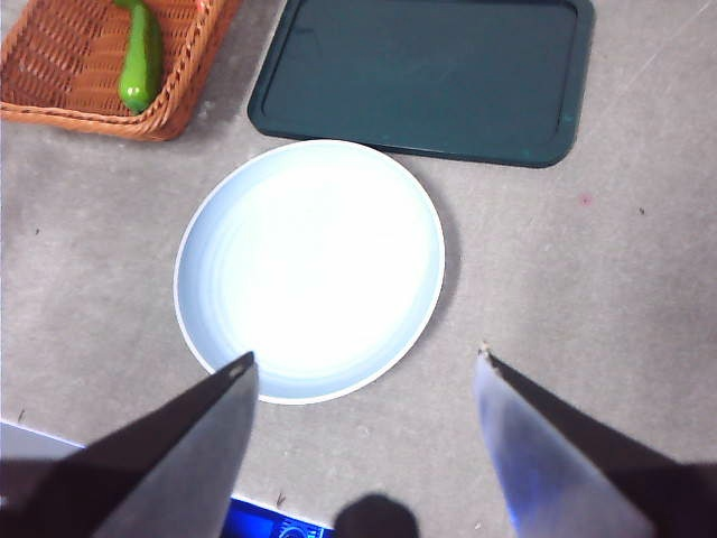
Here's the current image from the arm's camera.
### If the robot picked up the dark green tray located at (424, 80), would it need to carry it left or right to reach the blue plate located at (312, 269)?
left

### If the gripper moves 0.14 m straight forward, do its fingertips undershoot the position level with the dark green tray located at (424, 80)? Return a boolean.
true

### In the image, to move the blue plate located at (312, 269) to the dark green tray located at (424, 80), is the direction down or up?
up

